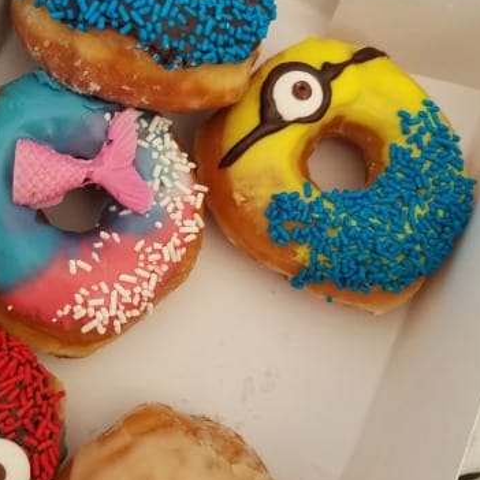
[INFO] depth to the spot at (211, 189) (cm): 50.0
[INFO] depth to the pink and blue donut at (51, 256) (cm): 46.6
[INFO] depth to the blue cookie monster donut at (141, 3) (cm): 46.1
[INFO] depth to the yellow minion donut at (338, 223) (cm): 48.5
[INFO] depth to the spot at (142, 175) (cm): 48.0
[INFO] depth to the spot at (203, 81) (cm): 47.1
